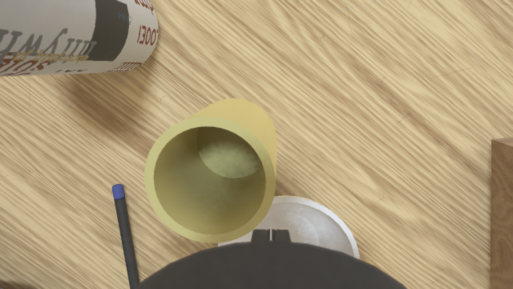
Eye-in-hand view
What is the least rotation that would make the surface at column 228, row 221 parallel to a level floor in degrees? 90
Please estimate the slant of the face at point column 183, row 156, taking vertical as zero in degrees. 0
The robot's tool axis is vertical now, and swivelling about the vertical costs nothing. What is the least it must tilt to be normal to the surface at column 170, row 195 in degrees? 90
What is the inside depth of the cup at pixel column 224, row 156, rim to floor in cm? 7.9
